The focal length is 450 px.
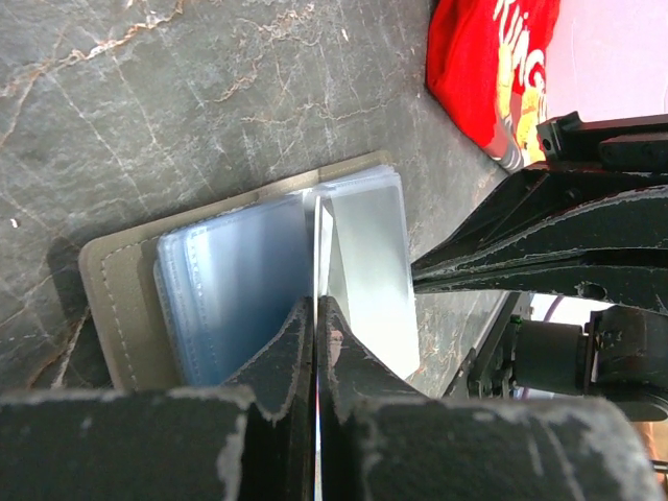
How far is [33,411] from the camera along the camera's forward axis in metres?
0.032

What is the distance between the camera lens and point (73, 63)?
0.324 ft

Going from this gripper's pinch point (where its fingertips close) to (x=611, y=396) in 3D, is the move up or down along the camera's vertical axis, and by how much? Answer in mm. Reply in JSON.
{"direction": "down", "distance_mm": 92}

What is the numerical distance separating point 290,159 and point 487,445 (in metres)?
0.143

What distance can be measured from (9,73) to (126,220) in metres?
0.039

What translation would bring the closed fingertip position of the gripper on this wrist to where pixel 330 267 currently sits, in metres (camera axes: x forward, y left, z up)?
(0.012, -0.004, 0.013)

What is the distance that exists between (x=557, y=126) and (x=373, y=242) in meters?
0.106

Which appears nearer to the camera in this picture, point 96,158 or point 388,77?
point 96,158

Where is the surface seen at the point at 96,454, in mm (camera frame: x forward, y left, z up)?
(30, 16, -14)

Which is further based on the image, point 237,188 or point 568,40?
point 568,40

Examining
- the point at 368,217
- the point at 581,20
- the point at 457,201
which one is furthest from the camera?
the point at 581,20

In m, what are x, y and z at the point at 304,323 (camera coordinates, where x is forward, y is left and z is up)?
(0.117, 0.008, -0.019)

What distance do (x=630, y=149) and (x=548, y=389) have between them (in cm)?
28.9

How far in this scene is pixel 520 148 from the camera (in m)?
0.436

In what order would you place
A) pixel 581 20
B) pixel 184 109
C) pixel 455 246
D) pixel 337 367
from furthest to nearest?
1. pixel 581 20
2. pixel 455 246
3. pixel 184 109
4. pixel 337 367

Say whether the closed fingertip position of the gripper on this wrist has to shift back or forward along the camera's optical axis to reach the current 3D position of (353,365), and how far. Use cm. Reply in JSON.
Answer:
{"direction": "back", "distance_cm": 6.1}

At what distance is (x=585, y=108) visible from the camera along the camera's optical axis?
592 millimetres

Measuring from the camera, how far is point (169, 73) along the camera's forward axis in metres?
0.120

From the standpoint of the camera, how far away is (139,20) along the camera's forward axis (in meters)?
0.112

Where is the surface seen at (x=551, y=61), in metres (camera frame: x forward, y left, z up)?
(0.595, -0.284, 0.248)

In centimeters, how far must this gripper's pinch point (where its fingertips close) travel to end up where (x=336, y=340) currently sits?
4.7

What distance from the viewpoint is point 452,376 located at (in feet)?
1.051

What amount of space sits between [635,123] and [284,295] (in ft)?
0.495

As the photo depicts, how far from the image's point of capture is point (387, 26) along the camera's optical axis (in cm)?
22.5

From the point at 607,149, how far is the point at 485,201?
0.060m

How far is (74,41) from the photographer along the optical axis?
0.099 m

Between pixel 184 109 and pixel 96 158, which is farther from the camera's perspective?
pixel 184 109
